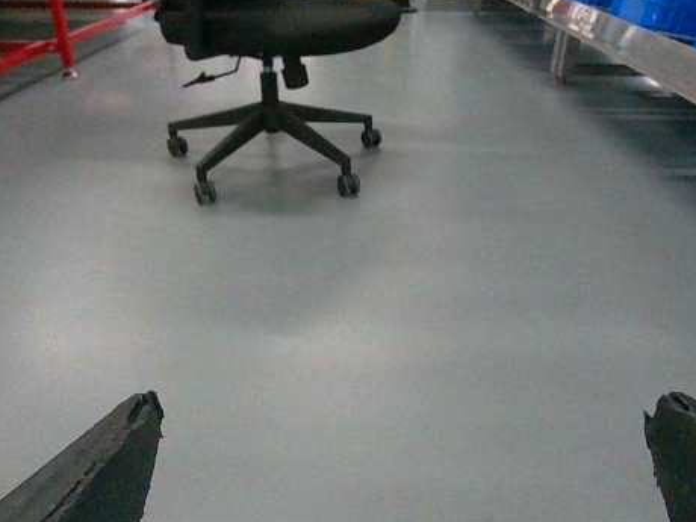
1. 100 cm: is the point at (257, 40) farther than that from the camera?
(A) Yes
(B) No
(A) Yes
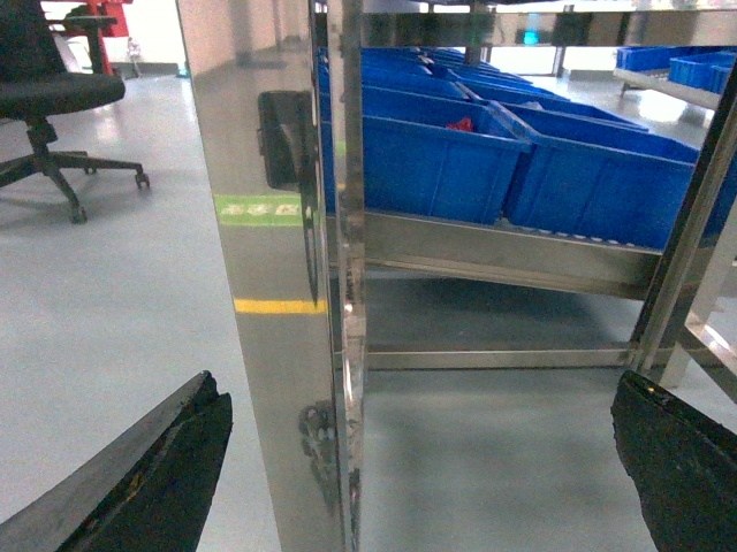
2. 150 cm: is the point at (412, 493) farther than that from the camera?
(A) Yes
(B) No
(B) No
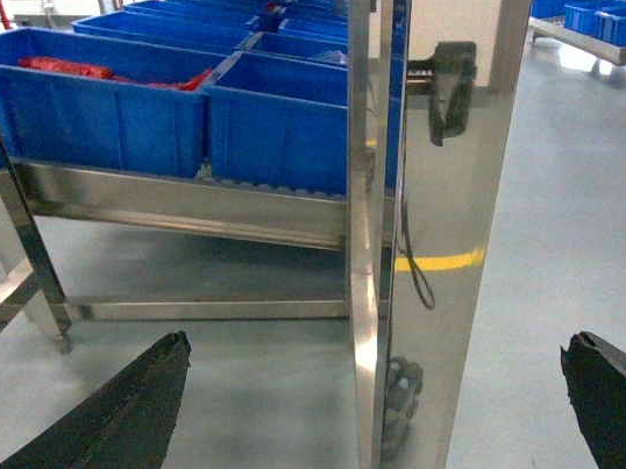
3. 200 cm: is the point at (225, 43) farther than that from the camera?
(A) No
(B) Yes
(A) No
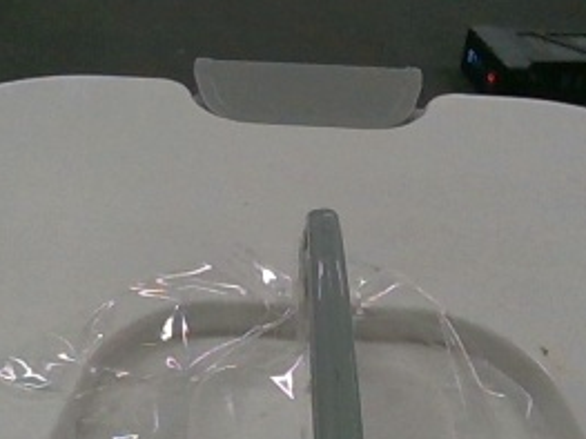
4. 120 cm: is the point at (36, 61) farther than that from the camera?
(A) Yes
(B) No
(B) No
